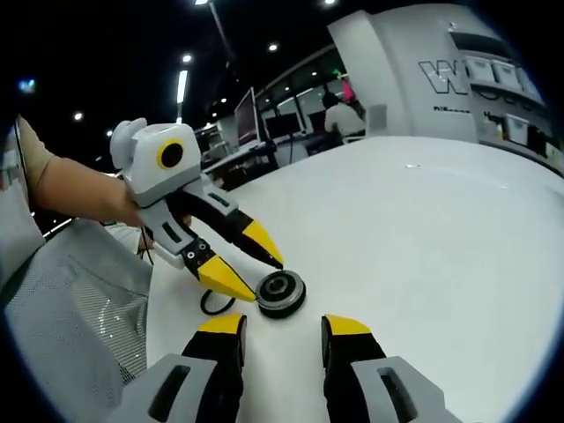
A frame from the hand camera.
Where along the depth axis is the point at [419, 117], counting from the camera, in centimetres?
about 143.5 cm
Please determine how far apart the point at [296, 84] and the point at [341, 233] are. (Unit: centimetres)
about 429.0 cm
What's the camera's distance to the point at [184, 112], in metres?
about 3.342 m
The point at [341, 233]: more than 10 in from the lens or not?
nope
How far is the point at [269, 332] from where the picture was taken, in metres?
about 0.130 m
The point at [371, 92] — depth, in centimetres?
about 164.3 cm
